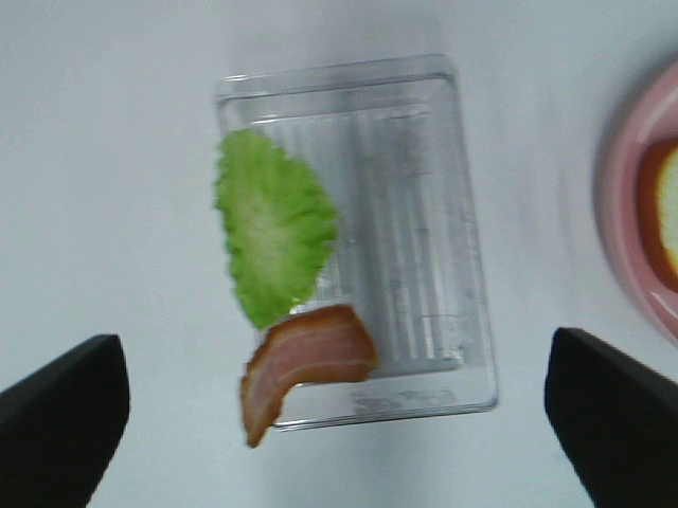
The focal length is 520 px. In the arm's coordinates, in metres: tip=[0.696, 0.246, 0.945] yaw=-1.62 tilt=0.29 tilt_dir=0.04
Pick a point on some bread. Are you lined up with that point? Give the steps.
Bread: at (658, 175)
Going straight down, the gripper lands at: (339, 254)
Error right in the picture ≈ 0.189 m
Error up in the picture ≈ 0.053 m
Picture right, in the arm's axes = (cos(yaw), sin(yaw)) = (cos(-1.62), sin(-1.62)) = (-0.049, -0.999)
Picture up, in the arm's axes = (-sin(yaw), cos(yaw)) = (0.999, -0.049)
Move = error right × picture right + error up × picture up = 0.189 × (-0.049, -0.999) + 0.053 × (0.999, -0.049) = (0.044, -0.191) m
Target = tip + move = (0.696, 0.246) + (0.044, -0.191) = (0.740, 0.055) m
Length of the move = √(0.044² + (-0.191)²) = 0.196 m
Lined up (within 0.02 m)? 0.196 ≥ 0.02, so no
